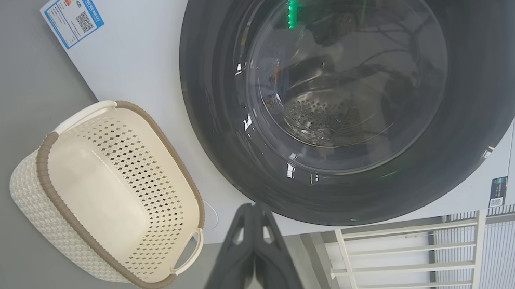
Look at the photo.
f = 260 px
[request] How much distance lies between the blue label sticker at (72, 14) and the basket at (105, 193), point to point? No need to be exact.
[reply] Looks like 31 cm.
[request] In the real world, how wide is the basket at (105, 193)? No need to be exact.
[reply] Maybe 28 cm.
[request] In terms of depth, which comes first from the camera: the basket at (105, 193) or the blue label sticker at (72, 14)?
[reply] The blue label sticker.
